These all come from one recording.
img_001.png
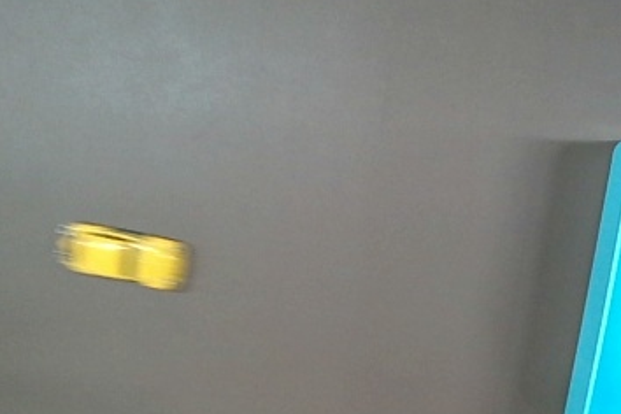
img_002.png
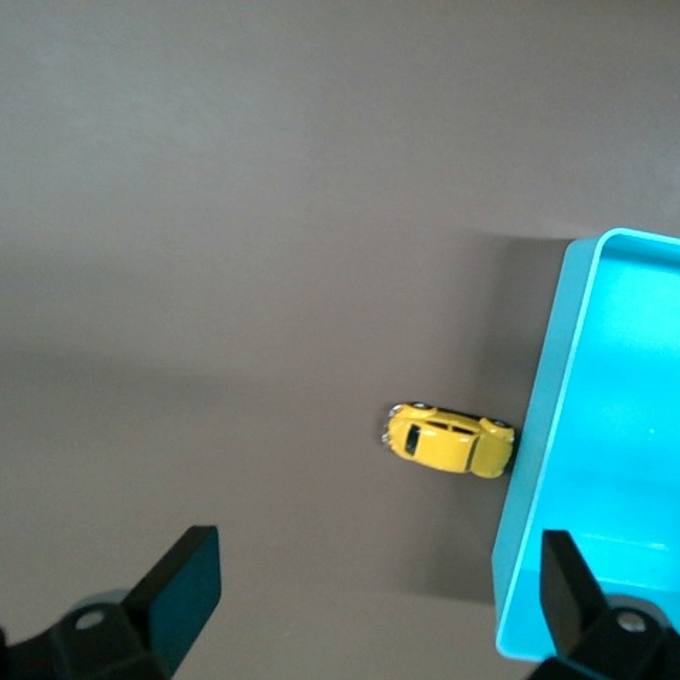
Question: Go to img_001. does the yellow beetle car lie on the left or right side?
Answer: Left

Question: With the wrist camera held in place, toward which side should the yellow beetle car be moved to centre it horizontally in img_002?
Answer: Left

